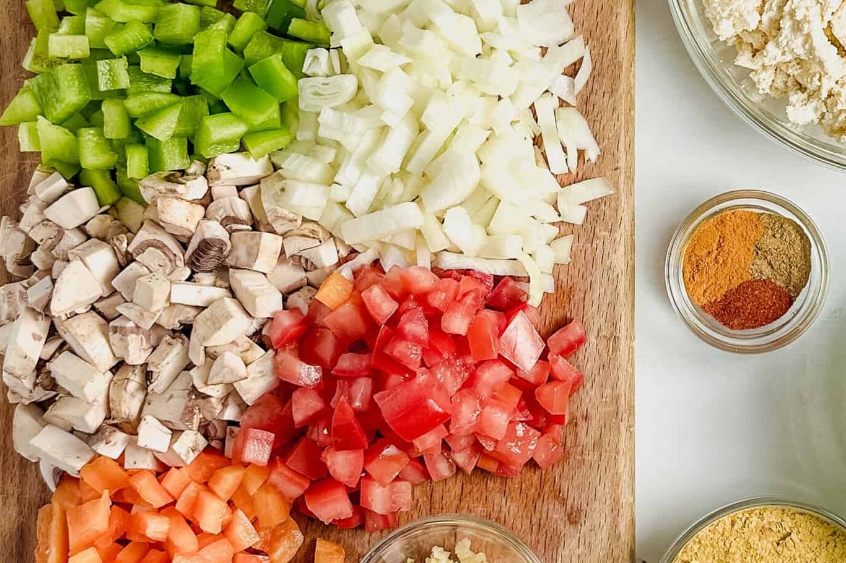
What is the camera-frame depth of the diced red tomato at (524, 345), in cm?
51.8
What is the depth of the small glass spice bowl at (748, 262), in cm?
53.1
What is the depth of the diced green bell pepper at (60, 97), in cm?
51.8
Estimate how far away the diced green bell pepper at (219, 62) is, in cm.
51.3
